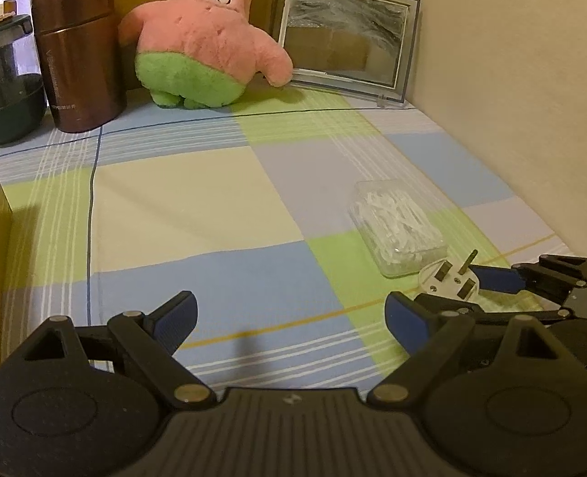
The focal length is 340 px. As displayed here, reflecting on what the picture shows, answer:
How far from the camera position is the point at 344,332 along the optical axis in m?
0.217

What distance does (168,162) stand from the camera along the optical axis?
0.323 m

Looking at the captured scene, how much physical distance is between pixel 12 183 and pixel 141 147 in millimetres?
162

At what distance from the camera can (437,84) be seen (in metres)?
0.440

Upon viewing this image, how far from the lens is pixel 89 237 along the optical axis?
9.69 inches

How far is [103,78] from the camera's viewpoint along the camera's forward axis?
33.5cm

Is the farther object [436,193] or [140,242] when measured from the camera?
[436,193]

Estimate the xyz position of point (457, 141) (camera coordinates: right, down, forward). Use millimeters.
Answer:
(232, -133, 426)

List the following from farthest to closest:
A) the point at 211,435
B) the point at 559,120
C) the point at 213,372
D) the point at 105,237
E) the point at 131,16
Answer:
the point at 131,16 → the point at 559,120 → the point at 105,237 → the point at 213,372 → the point at 211,435

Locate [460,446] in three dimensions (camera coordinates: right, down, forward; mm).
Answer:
(28, 36, 45)

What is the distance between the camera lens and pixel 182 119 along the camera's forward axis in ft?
1.253

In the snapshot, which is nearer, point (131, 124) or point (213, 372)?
point (213, 372)

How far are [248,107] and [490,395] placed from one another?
1.392 feet

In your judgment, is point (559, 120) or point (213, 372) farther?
point (559, 120)

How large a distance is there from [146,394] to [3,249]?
26.3 cm

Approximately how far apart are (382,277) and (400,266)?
17 millimetres

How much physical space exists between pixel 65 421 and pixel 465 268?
0.243 meters

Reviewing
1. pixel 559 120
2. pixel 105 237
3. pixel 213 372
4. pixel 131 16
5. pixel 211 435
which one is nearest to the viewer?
pixel 211 435

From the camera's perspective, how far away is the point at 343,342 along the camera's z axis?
212mm

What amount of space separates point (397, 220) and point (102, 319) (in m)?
0.228

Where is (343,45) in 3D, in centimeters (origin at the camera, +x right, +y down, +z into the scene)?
(7.4, -28.2, 43.8)

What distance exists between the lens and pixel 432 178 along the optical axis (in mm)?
353

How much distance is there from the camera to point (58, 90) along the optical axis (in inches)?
12.19
